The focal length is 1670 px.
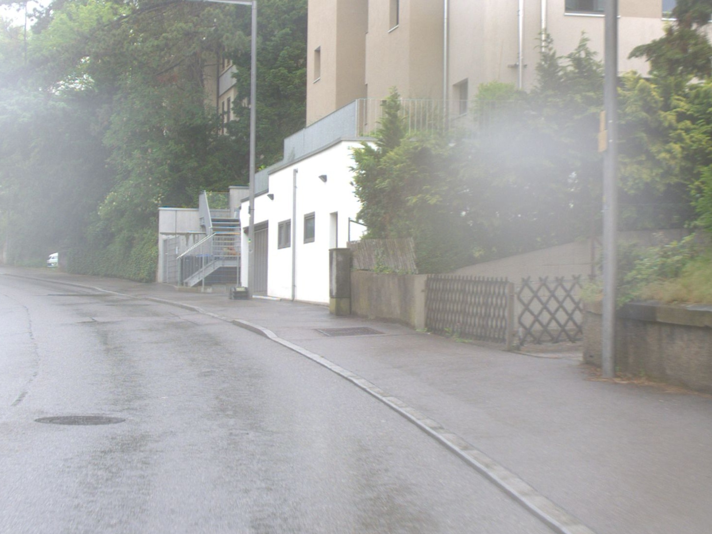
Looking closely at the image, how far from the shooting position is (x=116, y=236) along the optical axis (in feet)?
234

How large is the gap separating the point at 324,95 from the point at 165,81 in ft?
36.5

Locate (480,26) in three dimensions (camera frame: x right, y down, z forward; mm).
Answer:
(3099, -5940, 41679)

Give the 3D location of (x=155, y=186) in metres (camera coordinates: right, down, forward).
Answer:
(-7.66, -3.04, 63.65)

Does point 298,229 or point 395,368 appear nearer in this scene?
point 395,368

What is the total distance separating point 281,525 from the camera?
931 cm

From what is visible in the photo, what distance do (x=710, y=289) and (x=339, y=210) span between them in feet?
78.8

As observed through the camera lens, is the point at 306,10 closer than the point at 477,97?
No

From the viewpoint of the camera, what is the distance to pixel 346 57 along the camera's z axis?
173ft

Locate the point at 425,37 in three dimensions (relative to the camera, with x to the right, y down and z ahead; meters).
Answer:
(1.80, -5.84, 42.96)

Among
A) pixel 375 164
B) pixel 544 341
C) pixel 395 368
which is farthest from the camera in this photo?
pixel 375 164

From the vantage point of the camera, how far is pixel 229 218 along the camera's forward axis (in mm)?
62980

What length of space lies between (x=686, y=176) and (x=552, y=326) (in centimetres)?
322

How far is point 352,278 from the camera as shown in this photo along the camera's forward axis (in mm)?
33163

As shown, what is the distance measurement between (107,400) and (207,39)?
5466 cm

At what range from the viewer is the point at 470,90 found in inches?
1675

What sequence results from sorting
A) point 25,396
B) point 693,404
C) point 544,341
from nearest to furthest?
point 693,404, point 25,396, point 544,341

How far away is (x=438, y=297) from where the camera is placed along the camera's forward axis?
27290 mm

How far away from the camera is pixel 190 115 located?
6489cm

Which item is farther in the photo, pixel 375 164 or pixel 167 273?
pixel 167 273

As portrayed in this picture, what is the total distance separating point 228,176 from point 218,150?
1493 mm

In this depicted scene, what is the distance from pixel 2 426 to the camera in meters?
14.4

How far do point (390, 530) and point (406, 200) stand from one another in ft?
68.7
